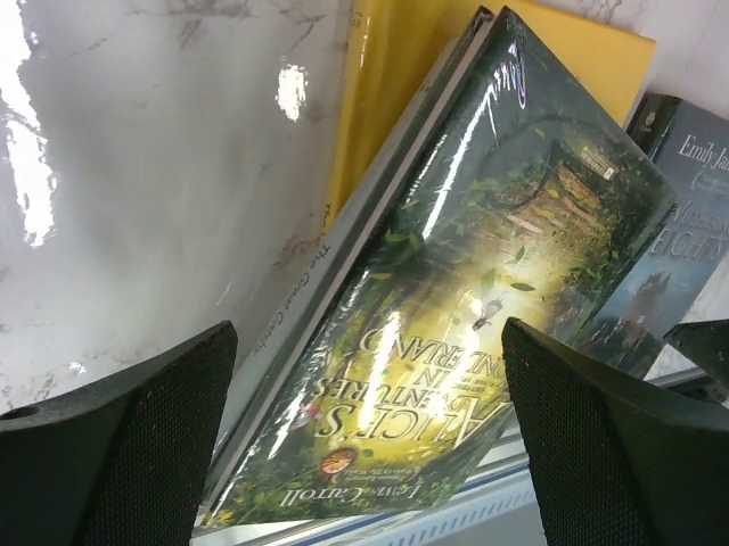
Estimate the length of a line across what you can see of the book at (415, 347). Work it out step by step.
Actual size ≈ 21.3 cm
Edges: (300, 519), (587, 93)
Size in the image = √((587 - 300)² + (519 - 93)²) = 514 px
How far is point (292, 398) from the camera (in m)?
0.160
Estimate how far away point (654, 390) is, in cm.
8.8
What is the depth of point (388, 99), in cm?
16.2
